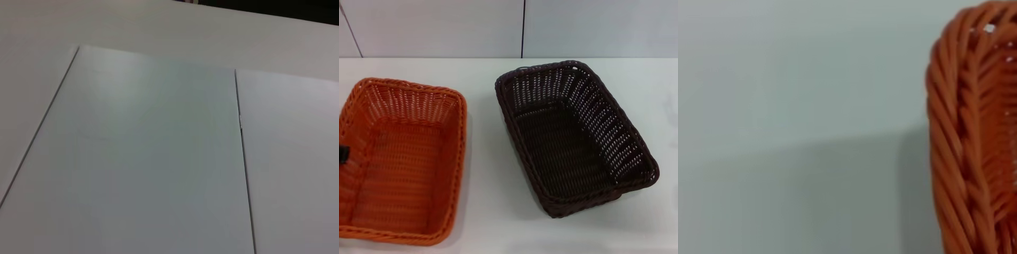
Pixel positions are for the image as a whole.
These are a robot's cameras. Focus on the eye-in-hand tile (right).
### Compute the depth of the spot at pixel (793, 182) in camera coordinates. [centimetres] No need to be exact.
Depth: 40 centimetres.

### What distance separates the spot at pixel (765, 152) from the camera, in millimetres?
The camera is 410 millimetres from the spot at pixel (765, 152).

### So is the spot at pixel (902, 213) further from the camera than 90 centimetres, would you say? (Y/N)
N

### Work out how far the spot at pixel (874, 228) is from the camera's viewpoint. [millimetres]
Maybe 380 millimetres.

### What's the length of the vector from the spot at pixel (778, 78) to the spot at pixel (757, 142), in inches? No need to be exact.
Estimated: 2 inches.

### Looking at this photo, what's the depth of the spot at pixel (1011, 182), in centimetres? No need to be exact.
Maybe 35 centimetres.

